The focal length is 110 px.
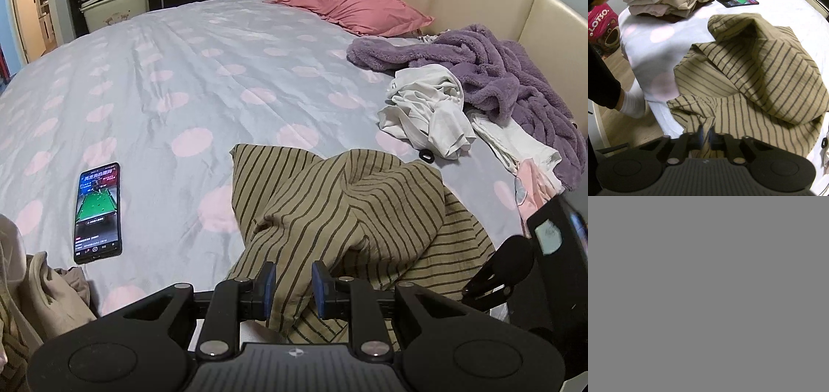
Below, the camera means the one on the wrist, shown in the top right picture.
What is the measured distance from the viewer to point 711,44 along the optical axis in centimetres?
18.5

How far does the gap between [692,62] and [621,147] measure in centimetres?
96.6

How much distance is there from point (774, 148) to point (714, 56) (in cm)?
16.6

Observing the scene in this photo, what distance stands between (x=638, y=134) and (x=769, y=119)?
1.002 m

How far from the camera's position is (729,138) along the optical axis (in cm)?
8.9

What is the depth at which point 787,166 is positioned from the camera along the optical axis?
43 mm

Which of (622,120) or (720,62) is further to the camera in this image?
(622,120)

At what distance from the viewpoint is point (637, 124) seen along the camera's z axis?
846 millimetres

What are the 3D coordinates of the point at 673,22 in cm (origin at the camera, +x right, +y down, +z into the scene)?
(-9.9, -23.1, 25.9)

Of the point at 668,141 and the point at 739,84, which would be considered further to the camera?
the point at 739,84

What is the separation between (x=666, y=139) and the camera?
0.082 m

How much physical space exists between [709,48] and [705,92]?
79 millimetres

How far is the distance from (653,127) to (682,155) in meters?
0.900

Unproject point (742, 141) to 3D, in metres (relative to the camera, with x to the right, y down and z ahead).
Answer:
(0.027, 0.031, 0.081)

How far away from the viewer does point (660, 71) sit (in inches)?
8.49

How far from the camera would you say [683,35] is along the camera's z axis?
0.231 metres

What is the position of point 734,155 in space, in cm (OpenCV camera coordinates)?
(1.6, 3.3, 6.1)

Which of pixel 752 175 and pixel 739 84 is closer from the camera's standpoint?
pixel 752 175

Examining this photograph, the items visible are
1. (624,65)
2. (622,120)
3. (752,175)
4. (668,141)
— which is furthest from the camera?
(624,65)

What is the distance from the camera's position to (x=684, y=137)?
8.8 cm

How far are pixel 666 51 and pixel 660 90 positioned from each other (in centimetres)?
8.9

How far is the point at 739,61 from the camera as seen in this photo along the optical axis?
177 millimetres

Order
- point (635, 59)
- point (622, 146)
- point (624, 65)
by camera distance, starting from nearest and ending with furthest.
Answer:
point (635, 59), point (622, 146), point (624, 65)
